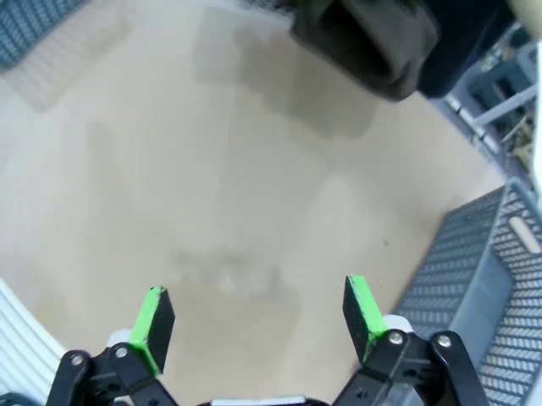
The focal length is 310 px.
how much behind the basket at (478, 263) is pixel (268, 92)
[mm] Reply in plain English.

The camera's distance to pixel (268, 92) is greater than its distance to the basket at (478, 263) by 133 millimeters.

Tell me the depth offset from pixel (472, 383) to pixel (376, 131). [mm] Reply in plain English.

The depth gap between pixel (472, 383) and the farther pixel (376, 131) is 339 millimeters.

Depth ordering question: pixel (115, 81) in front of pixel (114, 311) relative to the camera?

no

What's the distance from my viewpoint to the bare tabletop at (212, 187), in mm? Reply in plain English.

The bare tabletop at (212, 187) lies at roughly 346 millimeters from the camera.

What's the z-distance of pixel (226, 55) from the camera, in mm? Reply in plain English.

The estimated depth of pixel (226, 55) from the camera is 387 millimeters.

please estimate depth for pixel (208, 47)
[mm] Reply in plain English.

By my estimate, pixel (208, 47) is 385 millimeters from the camera.

